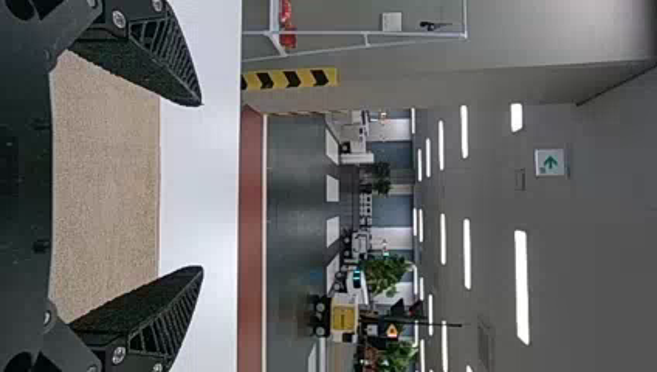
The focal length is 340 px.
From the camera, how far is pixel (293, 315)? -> approximately 4.29 m
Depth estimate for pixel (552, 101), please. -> approximately 2.65 m
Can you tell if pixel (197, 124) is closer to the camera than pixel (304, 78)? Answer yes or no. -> yes
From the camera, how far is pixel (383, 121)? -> approximately 11.20 m
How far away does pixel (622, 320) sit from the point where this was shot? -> approximately 2.28 m
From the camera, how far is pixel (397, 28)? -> approximately 2.16 m
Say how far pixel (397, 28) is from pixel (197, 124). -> approximately 1.99 m
